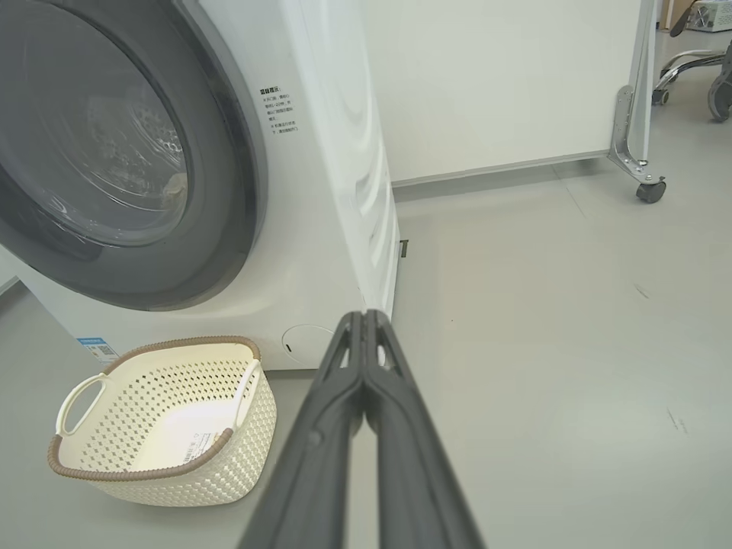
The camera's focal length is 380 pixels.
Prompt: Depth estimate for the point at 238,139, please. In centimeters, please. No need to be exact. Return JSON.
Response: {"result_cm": 37}

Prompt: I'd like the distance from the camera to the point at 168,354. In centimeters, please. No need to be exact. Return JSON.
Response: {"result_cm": 62}

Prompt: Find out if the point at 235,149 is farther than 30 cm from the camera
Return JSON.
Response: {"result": true}

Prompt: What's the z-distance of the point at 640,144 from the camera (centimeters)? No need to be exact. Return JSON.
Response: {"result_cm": 97}

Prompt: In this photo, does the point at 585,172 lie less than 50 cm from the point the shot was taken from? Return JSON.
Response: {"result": false}

